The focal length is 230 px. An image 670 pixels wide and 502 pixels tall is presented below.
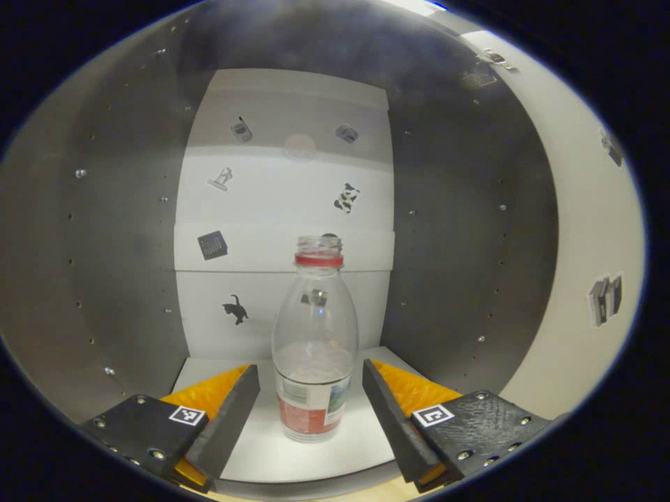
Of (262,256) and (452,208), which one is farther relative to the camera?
(262,256)

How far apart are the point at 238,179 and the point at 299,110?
0.652 ft

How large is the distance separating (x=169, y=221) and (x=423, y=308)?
41.7 cm

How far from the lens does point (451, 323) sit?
26.7cm

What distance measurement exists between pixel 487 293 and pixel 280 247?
31.0 centimetres

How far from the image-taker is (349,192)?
38.7 cm

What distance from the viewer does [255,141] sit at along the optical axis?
1.056 ft

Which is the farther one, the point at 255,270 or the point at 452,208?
the point at 255,270

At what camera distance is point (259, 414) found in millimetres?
194

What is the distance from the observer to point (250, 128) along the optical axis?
0.316 meters

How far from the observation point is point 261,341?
1.154 feet

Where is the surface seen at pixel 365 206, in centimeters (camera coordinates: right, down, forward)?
(5.7, -9.3, 39.9)

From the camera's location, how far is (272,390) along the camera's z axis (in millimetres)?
253

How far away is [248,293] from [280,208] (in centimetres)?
16.9

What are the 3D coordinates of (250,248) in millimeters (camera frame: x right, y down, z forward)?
(-134, -5, 334)

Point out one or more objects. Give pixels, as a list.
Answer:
- cabinet door [592,230]
- open cabinet [299,453]
- clear plastic bottle [315,348]

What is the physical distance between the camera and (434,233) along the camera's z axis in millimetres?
312
